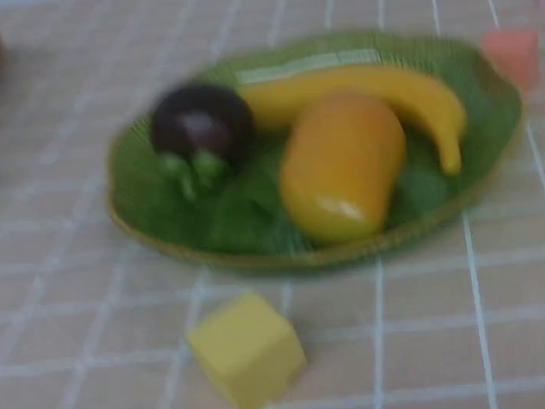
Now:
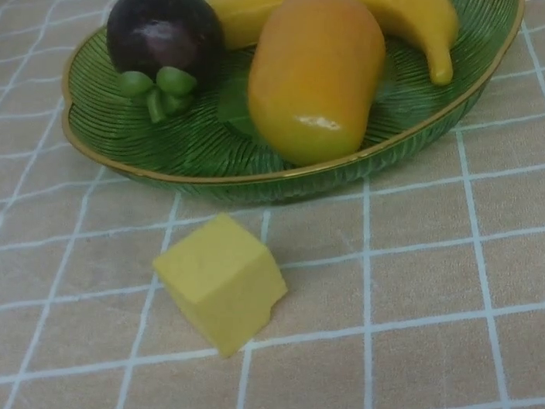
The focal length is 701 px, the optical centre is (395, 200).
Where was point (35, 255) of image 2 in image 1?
[72, 318]
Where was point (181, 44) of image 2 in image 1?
[217, 133]
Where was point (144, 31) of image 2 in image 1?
[184, 121]
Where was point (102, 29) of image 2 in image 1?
[144, 116]
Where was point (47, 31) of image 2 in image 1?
[85, 107]
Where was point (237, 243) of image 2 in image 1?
[264, 316]
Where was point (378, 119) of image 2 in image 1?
[394, 206]
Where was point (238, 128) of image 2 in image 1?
[262, 206]
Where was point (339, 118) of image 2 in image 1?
[360, 206]
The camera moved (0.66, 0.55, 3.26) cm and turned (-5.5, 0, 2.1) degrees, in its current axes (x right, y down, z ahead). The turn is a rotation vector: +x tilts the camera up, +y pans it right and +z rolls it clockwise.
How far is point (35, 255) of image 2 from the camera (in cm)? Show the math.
In image 1: (72, 318)
Lens distortion: small
With the camera's turn undone = (72, 318) rotated by (5.5, 0, -2.1) degrees = (79, 261)
Disparity in x = 79 - 35 = 44 px
Pixels from centre = 79 - 395 = -316 px
Depth = (focal length × move right - pixels from centre × move ahead) / disparity = (701 × 0.66 - (-316) × 3.26) / 44 = (462.66 - (-1030.16)) / 44 = 1492.82 / 44 = 33.9 cm
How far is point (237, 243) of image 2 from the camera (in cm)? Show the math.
In image 1: (264, 316)
Lens distortion: small
With the camera's turn undone = (264, 316) rotated by (5.5, 0, -2.1) degrees = (269, 252)
Disparity in x = 269 - 237 = 32 px
Pixels from centre = 269 - 395 = -126 px
Depth = (focal length × move right - pixels from centre × move ahead) / disparity = (701 × 0.66 - (-126) × 3.26) / 32 = (462.66 - (-410.76)) / 32 = 873.42 / 32 = 27.3 cm
